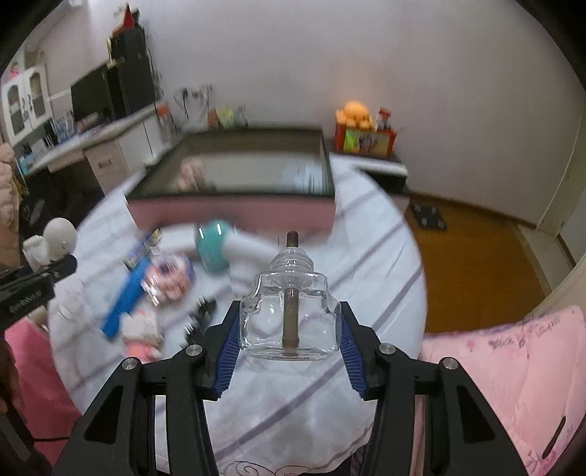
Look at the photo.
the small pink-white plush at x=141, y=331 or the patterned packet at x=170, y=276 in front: The small pink-white plush
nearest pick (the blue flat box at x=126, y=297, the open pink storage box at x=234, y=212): The blue flat box
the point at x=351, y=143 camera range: 1097 mm
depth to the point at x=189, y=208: 256 mm
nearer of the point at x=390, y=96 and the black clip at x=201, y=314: The black clip at x=201, y=314
